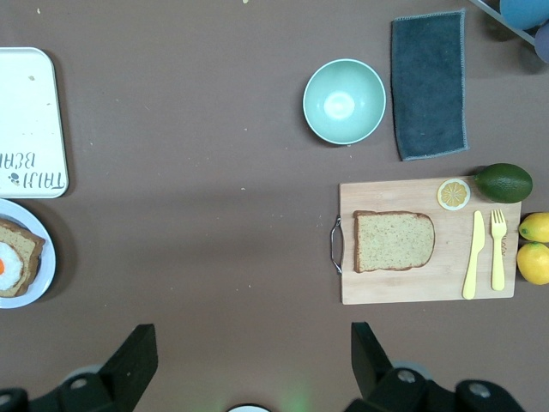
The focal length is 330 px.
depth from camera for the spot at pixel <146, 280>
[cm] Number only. 65.9
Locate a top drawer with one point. Not in the image.
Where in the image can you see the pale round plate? <46, 268>
